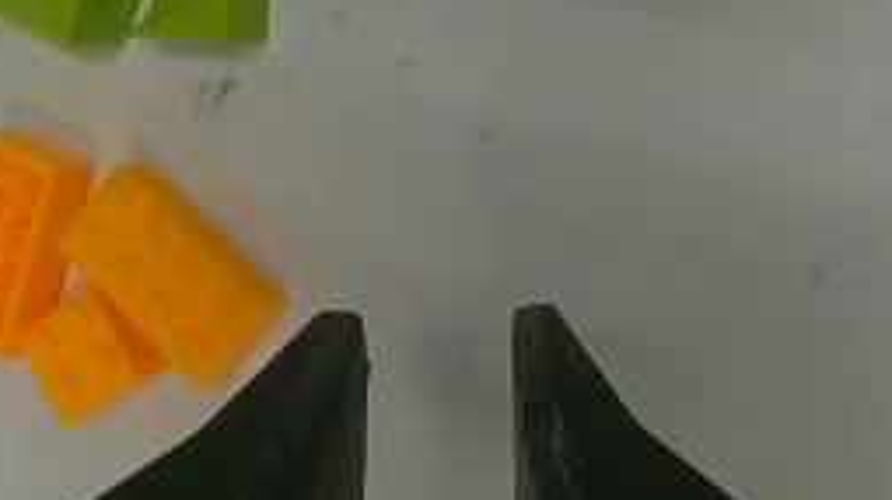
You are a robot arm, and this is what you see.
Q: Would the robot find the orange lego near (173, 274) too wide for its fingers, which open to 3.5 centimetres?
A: no
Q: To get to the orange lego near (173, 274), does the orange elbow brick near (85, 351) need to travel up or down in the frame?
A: up
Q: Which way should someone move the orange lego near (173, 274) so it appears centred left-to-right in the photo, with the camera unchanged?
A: right
